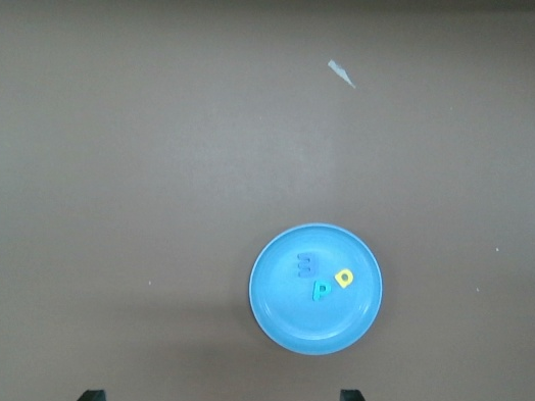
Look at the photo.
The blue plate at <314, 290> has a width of 19.7 centimetres.
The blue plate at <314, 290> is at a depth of 60.3 centimetres.
